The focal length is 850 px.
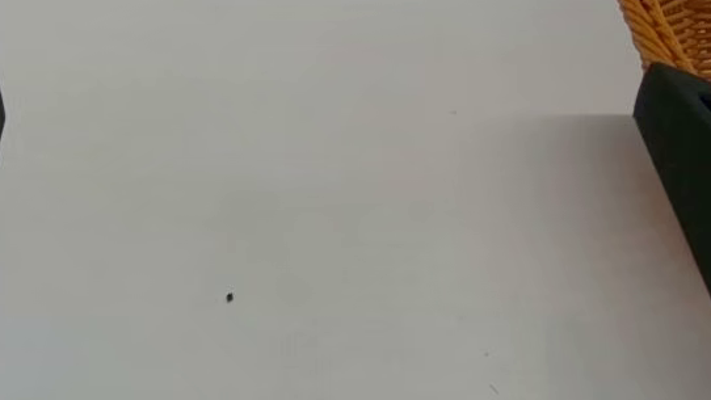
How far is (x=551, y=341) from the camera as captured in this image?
0.366 meters

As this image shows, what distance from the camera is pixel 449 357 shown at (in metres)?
0.357

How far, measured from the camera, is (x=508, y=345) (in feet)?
1.189

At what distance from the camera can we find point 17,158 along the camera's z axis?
426 mm

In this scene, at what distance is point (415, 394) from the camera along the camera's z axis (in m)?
0.343

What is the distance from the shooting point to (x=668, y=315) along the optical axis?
1.248ft

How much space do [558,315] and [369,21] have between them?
0.240 metres

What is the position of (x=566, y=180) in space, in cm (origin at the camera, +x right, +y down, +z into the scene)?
(10.4, -1.1, 44.0)

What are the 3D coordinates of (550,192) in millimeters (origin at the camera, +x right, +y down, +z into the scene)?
(95, -5, 432)

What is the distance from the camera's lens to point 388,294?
14.86 inches

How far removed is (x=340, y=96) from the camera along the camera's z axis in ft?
1.570

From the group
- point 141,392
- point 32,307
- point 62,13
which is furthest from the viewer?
point 62,13

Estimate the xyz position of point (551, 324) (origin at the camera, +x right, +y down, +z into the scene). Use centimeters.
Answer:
(8.1, 5.2, 37.2)

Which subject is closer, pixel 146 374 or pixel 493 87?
pixel 146 374

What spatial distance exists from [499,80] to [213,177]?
181mm

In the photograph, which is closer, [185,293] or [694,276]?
[185,293]

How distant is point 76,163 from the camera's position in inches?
16.73

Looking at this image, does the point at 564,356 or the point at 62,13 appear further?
the point at 62,13

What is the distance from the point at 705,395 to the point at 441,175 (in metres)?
0.153

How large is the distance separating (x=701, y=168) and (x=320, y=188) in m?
0.320

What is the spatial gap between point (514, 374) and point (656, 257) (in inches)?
3.92

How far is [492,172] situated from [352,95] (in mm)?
93

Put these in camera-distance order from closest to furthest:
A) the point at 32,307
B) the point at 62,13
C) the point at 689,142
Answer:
the point at 689,142 → the point at 32,307 → the point at 62,13
